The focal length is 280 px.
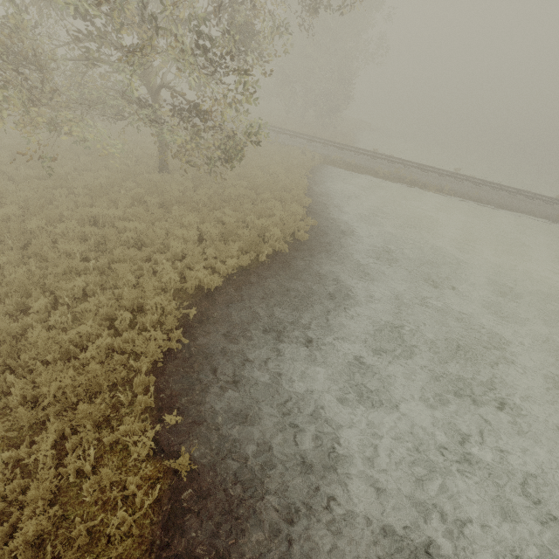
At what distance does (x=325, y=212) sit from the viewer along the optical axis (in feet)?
47.2

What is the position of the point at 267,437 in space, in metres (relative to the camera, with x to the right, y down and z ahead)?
(-0.23, 3.06, 5.43)

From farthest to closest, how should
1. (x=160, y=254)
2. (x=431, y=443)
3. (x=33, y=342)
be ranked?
(x=160, y=254), (x=431, y=443), (x=33, y=342)

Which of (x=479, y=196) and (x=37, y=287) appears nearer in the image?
(x=37, y=287)

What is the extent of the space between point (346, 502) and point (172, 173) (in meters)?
14.3

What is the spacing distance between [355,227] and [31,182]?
13.2m

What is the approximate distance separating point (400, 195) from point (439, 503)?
61.6ft

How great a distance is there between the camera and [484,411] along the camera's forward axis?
6.96 meters

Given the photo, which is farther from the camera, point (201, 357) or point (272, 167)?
point (272, 167)

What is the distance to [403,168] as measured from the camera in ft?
74.2

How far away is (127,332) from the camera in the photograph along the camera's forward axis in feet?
20.2

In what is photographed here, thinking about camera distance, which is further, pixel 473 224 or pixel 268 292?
pixel 473 224

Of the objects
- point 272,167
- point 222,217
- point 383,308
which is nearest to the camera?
point 383,308

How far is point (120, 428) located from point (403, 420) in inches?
228

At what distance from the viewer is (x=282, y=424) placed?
5.70 meters

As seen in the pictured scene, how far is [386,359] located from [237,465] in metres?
4.67

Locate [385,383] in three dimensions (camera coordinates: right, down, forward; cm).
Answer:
(265, 261, 699)

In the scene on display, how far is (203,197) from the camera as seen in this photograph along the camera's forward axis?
1162 centimetres

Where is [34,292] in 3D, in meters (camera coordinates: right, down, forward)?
(-5.60, 0.29, 6.39)

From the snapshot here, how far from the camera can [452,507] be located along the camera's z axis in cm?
518
